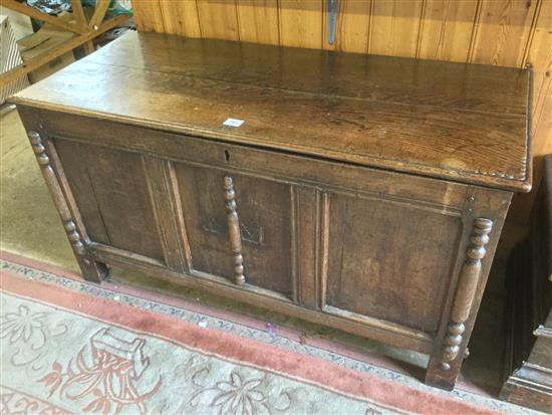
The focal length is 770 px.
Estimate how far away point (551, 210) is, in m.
1.85
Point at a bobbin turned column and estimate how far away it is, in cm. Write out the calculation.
Pixel: (460, 310)
Opposite edges: (440, 387), (484, 218)
Size in pixels = √((484 − 440)² + (387 − 218)²) = 175 px
True size ≈ 40.4 cm
Depth = focal length × true size / size in pixels = 770 × 40.4 / 175 = 177.8 cm
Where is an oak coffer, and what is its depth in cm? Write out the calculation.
Pixel: (289, 177)
Opposite edges: (28, 133), (502, 217)
Size in pixels = √((502 − 28)² + (217 − 133)²) = 481 px
True size ≈ 115.3 cm
Depth = focal length × true size / size in pixels = 770 × 115.3 / 481 = 184.6 cm
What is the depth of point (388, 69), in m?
1.94
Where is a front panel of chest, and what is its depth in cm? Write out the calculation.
Pixel: (278, 220)
Opposite edges: (57, 172), (487, 268)
Size in pixels = √((487 − 57)² + (268 − 172)²) = 441 px
True size ≈ 106.2 cm
Depth = focal length × true size / size in pixels = 770 × 106.2 / 441 = 185.4 cm
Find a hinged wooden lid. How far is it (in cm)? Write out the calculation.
Pixel: (309, 105)
Opposite edges: (20, 92), (526, 129)
Size in pixels = √((526 − 20)² + (129 − 92)²) = 507 px
True size ≈ 120.3 cm
Depth = focal length × true size / size in pixels = 770 × 120.3 / 507 = 182.7 cm
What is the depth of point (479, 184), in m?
1.56
